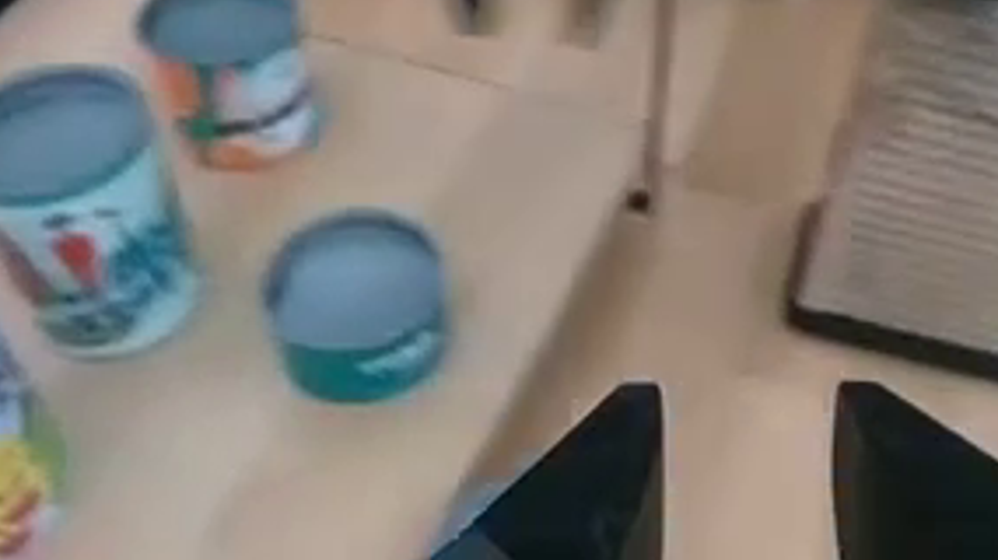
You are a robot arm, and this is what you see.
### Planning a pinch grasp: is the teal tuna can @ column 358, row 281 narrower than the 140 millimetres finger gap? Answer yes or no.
Yes.

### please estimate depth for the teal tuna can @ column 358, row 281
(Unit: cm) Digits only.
40.1

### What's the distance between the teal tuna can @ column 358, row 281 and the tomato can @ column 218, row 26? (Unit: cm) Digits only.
12.6

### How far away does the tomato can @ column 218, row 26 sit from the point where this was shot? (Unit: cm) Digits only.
44.4

